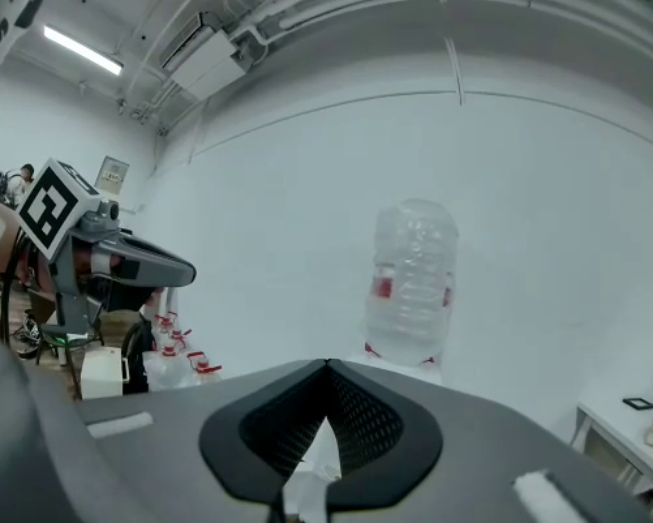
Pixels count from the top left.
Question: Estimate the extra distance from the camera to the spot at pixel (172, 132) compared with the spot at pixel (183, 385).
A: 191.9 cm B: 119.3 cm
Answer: A

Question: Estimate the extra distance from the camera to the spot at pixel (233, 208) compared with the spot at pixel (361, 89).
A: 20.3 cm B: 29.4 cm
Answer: B

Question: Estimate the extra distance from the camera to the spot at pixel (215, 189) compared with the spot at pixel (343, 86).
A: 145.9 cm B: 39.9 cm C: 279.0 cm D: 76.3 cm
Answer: B

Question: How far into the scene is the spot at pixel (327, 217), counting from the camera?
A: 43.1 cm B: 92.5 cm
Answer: B

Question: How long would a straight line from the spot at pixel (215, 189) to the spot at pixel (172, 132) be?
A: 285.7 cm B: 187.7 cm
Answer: A

